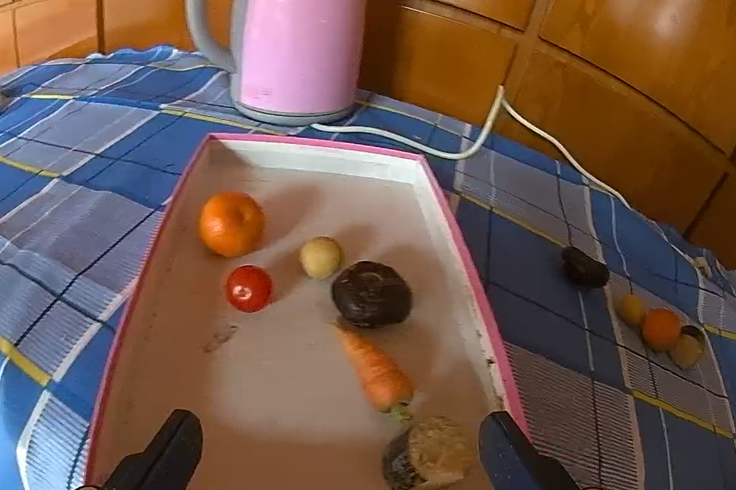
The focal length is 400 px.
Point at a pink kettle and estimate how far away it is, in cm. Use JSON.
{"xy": [297, 13], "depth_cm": 30.8}
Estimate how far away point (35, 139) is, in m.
0.340
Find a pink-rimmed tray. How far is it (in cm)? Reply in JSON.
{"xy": [286, 479], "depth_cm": 16.2}
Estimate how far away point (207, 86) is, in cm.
44.9
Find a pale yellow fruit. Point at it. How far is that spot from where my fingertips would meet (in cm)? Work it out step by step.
Where the fingertips would meet: at (339, 407), depth: about 13.1 cm
Pale yellow fruit: at (318, 256), depth: about 23.2 cm
Ahead = object depth - fingertip depth = 23.2 - 13.1 = 10.1 cm
Right of the fingertips: about -1.2 cm
Down from the fingertips: about -6.2 cm
Distance = sqrt(ahead^2 + right^2 + down^2) = sqrt(10.1^2 + (-1.2)^2 + (-6.2)^2) = 11.9 cm
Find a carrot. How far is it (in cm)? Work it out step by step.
Position in the image: (387, 385)
Opposite edges: (360, 383), (389, 357)
Apparent size = sqrt((389 - 360)^2 + (383 - 357)^2) = 39 px
True size: about 1.9 cm
Distance from the camera = focal length * true size / apparent size = 400 * 1.9 / 39 = 19.5 cm
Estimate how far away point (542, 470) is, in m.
0.079
